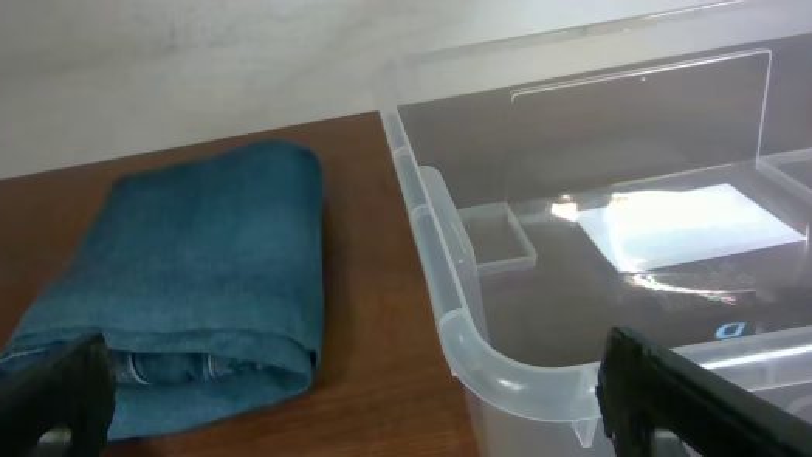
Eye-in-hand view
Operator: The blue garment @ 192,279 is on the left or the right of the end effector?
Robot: left
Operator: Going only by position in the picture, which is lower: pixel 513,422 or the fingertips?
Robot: pixel 513,422
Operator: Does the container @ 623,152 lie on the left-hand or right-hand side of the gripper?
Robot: right
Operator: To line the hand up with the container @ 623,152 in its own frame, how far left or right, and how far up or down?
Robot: 8.1 in right, 3.2 in down
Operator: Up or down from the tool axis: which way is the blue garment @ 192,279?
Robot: down
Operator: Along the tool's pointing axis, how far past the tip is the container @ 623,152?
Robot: 11.5 in
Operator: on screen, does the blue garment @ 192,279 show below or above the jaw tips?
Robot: above
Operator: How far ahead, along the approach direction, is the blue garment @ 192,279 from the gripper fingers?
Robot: 7.3 in
